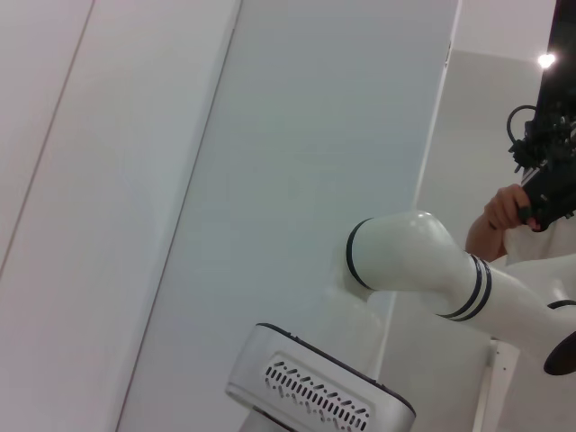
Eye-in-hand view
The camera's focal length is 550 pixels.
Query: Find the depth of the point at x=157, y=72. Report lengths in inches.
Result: Around 31.1 inches
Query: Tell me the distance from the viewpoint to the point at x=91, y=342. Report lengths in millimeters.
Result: Around 768 millimeters
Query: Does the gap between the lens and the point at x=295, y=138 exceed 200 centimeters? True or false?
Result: False
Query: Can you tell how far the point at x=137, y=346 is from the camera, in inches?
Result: Around 36.0 inches
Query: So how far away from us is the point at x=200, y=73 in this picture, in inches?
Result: Around 36.3 inches
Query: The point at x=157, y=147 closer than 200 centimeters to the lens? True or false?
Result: True
